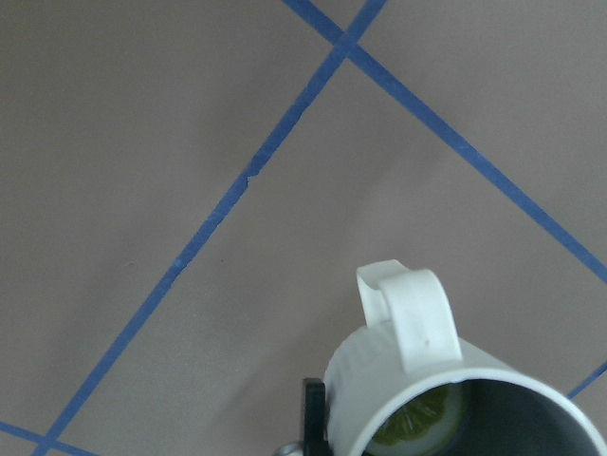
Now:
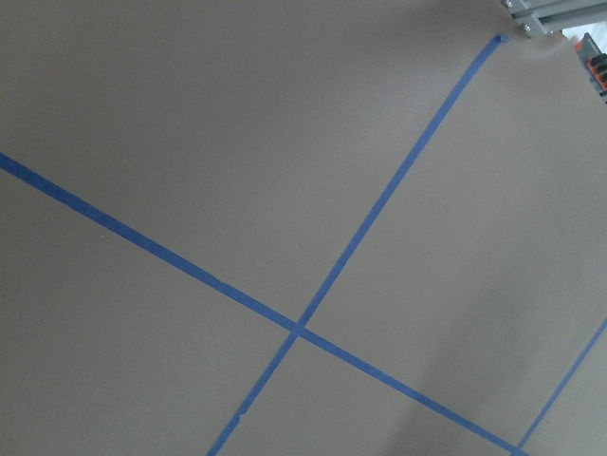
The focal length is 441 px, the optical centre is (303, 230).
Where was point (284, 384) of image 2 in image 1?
[319, 138]
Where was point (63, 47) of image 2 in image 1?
out of view
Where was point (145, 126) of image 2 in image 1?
out of view
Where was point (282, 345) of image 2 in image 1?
[319, 67]
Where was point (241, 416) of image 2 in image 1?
[252, 179]
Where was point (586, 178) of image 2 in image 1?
out of view
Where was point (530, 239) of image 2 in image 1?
out of view
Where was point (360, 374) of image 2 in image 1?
[443, 147]
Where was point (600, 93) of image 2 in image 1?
out of view
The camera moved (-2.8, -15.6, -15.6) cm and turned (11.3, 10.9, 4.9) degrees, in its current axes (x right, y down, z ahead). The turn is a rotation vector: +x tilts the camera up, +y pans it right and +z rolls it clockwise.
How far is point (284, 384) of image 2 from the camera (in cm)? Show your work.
In image 1: (319, 138)
Lens distortion: small
Without the rotation = (319, 138) rotated by (-11.3, -10.9, -4.9) degrees = (231, 228)
Disparity in y = 228 - 384 = -156 px
Pixels from centre = 228 - 230 = -2 px
Depth = (focal length * move down - pixels from centre * move ahead) / disparity = (441 * (-15.6) - (-2) * (-15.6)) / (-156) = (-6879.6 - 31.2) / (-156) = -6910.8 / (-156) = 44.3 cm
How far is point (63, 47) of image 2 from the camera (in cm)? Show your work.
In image 1: out of view, so can't triangulate
Estimated depth ~ 31.5 cm
